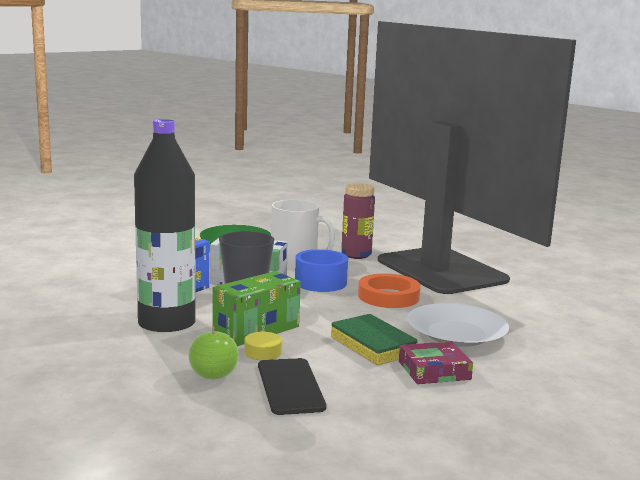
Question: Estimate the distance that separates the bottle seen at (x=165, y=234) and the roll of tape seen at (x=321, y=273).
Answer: approx. 0.3 meters

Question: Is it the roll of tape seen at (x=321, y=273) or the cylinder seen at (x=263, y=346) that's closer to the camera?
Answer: the cylinder

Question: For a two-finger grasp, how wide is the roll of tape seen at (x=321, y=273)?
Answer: approx. 0.1 meters

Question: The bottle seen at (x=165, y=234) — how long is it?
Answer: approx. 0.3 meters

